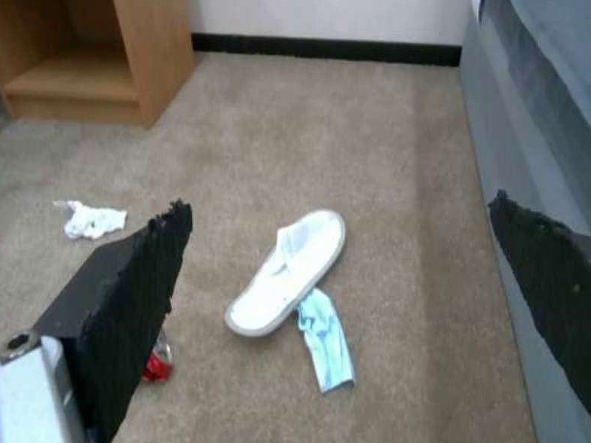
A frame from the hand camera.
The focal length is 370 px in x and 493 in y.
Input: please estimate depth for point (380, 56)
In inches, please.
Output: 45.1 inches, roughly.
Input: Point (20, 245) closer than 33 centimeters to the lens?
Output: no
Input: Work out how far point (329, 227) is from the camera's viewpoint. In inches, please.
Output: 25.7 inches.
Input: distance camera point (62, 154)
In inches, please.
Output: About 35.6 inches from the camera.
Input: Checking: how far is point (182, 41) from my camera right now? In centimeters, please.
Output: I'd say 110.5 centimeters.
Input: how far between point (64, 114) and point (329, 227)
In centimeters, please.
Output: The distance is about 79.2 centimeters.
